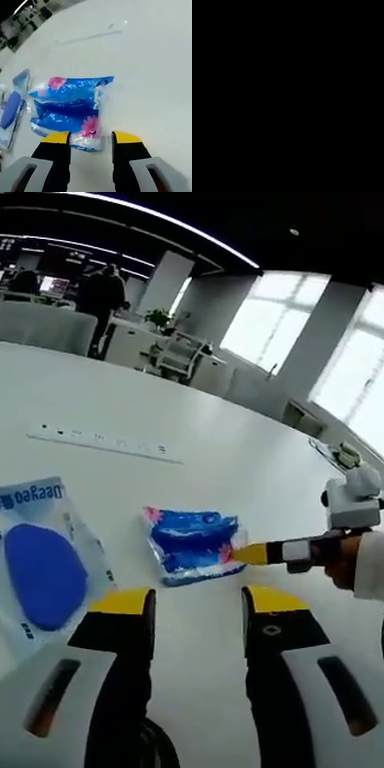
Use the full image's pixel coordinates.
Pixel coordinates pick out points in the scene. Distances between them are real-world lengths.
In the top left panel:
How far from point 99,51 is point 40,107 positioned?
15.4 cm

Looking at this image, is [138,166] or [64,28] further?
[64,28]

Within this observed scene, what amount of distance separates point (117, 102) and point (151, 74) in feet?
0.200

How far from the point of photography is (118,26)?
24.5cm

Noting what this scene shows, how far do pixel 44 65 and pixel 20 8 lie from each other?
4.480 m

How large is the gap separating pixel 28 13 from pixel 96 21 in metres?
4.234

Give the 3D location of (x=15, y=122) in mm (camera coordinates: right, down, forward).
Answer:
(-169, 63, 200)

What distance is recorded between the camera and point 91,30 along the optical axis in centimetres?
28.9

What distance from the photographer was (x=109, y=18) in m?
0.290

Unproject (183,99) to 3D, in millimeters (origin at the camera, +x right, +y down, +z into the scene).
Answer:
(105, 9, 112)

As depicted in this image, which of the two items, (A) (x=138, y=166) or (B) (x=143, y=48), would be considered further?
(B) (x=143, y=48)

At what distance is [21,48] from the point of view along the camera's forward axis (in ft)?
1.916

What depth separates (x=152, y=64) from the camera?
0.509 ft

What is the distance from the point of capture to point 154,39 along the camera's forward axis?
0.581 ft

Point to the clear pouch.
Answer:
[10,113]

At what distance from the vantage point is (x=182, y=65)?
130mm

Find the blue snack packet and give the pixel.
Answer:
(68, 108)

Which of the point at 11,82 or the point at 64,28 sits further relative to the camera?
the point at 64,28

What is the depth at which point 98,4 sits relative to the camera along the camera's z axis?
43.2 centimetres
